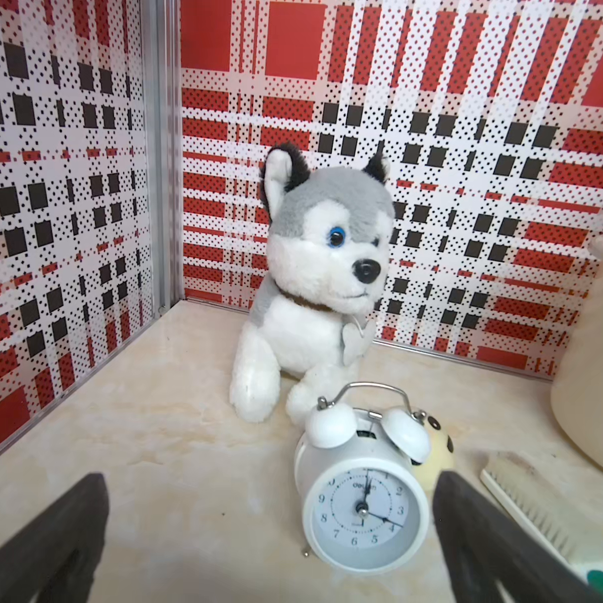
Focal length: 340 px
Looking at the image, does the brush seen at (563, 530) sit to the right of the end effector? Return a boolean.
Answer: true
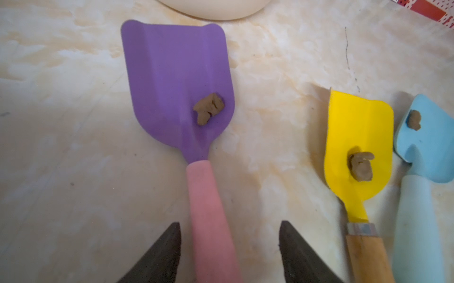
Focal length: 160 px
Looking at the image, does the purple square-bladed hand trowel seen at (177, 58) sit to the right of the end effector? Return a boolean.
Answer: false
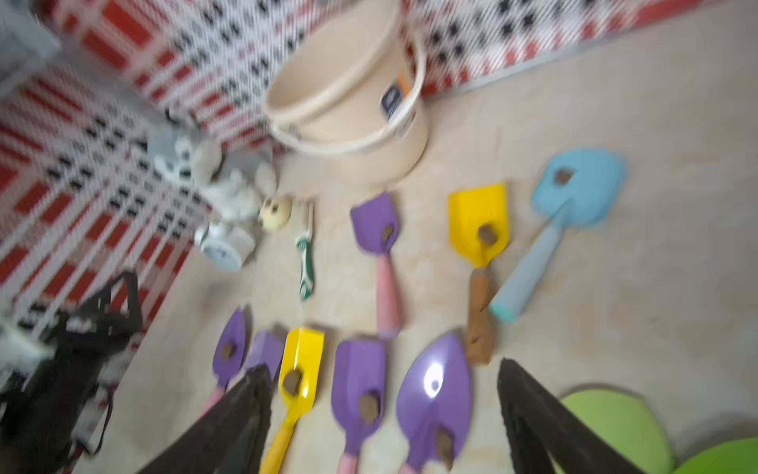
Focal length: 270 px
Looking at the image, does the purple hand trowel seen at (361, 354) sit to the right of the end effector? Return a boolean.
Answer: false
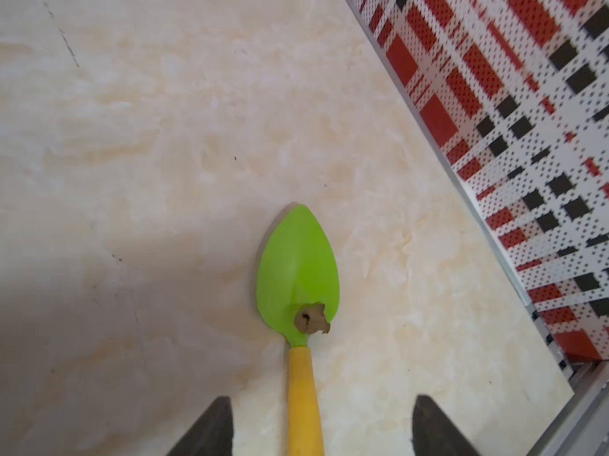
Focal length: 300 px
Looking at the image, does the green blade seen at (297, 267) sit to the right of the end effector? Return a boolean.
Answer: false
